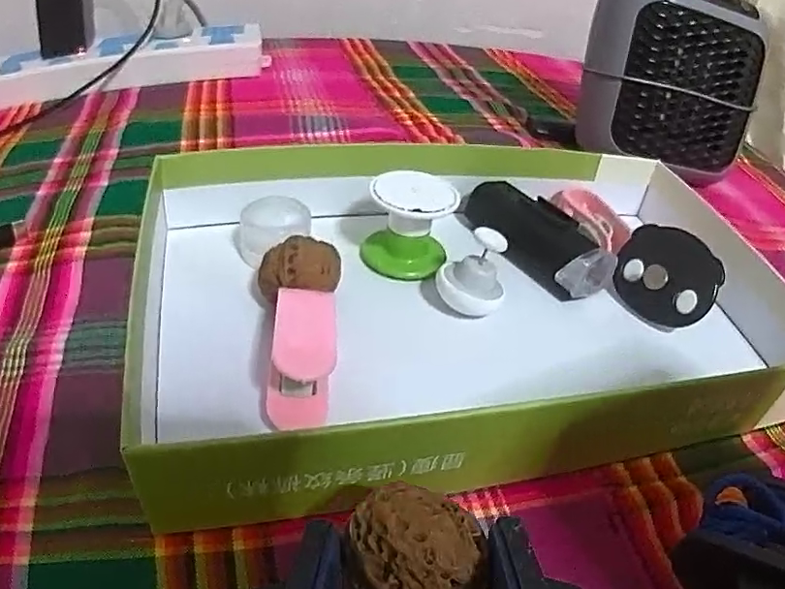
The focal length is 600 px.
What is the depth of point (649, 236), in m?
0.228
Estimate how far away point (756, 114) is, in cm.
64.1
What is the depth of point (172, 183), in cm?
21.4
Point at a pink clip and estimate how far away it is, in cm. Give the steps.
Pixel: (307, 317)
Edges: (271, 357), (334, 364)
Size in the image = √((334 − 271)² + (364 − 357)²) = 63 px
Real size ≈ 1.7 cm
Depth = focal length × real size / size in the image = 600 × 1.7 / 63 = 16.2 cm
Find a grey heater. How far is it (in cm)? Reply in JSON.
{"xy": [674, 54], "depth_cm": 27.5}
